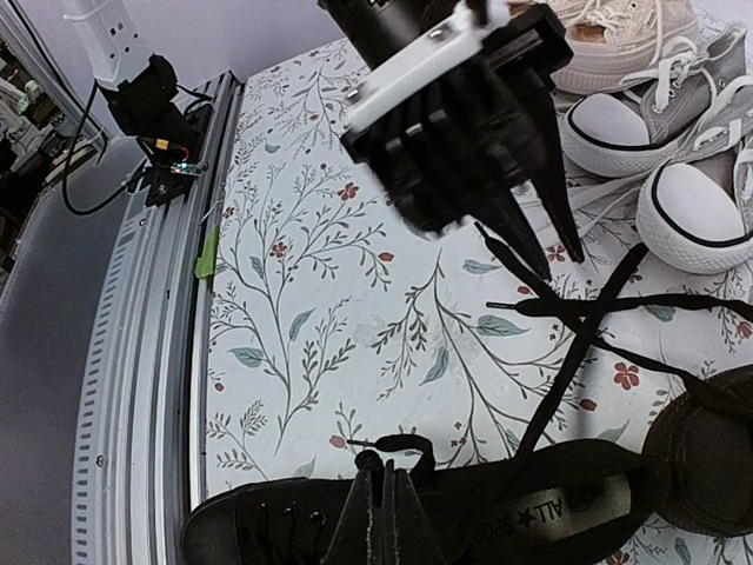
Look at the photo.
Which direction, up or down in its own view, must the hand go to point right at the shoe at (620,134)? Up
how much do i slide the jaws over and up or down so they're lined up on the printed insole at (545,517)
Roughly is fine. Right: 78 mm / down: 81 mm
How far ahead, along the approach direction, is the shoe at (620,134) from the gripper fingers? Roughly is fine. 195 mm
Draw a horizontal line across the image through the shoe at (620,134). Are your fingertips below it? Yes
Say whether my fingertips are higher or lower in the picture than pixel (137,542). Higher
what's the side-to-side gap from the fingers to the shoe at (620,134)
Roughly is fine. Right: 171 mm
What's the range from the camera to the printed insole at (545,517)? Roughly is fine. 156 mm
